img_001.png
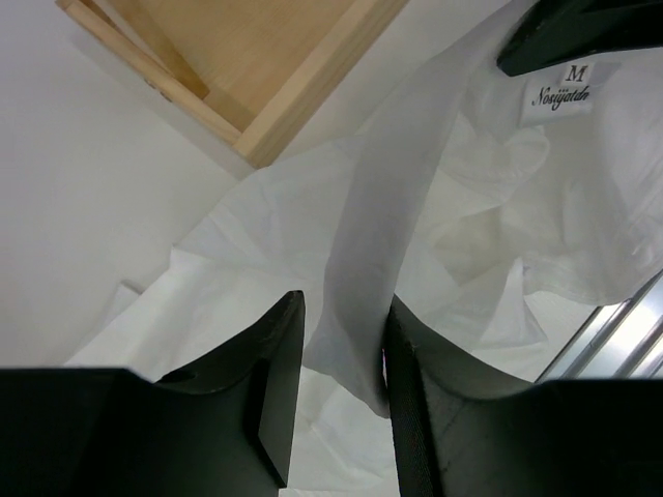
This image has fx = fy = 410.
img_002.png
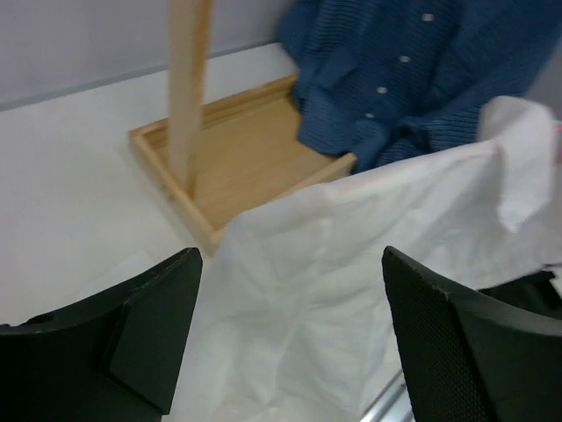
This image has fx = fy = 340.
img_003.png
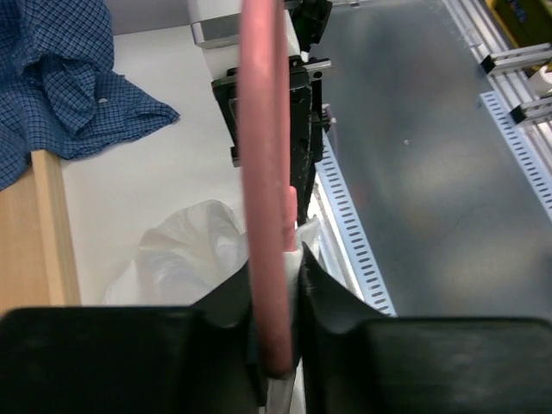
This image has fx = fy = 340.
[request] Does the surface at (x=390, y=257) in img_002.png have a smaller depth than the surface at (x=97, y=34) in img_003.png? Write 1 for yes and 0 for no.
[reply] 1
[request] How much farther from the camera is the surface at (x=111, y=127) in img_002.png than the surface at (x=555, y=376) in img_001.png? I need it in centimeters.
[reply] 26.2 centimetres
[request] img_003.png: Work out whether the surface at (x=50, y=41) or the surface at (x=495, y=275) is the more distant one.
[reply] the surface at (x=495, y=275)
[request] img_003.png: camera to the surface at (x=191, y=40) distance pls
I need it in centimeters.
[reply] 64.3 centimetres
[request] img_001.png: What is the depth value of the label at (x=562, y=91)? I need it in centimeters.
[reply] 15.5 centimetres
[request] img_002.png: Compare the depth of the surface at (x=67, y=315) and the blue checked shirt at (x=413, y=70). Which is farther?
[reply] the blue checked shirt at (x=413, y=70)
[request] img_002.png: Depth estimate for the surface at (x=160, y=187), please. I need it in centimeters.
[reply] 53.7 centimetres
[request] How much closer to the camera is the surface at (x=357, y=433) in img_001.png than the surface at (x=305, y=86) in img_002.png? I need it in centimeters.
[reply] 37.9 centimetres
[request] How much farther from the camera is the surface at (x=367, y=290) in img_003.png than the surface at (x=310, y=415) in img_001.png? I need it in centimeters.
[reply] 16.6 centimetres
